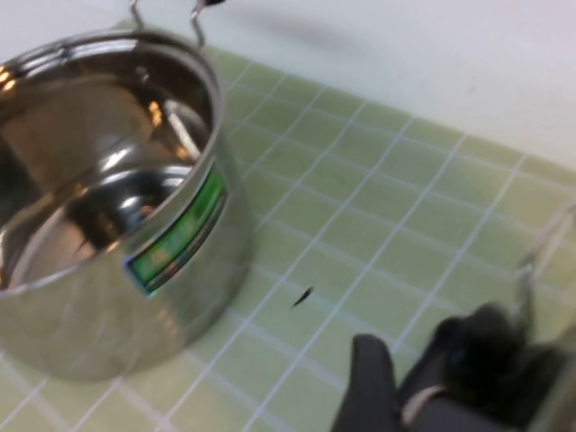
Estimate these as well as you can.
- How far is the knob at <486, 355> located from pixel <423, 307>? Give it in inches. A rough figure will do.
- 2 inches
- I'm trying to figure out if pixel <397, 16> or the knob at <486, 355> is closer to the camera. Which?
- The knob at <486, 355>
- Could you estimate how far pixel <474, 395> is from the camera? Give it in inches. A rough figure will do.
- 12 inches
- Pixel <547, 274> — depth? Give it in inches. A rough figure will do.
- 15 inches
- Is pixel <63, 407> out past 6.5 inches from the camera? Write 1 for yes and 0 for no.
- 1
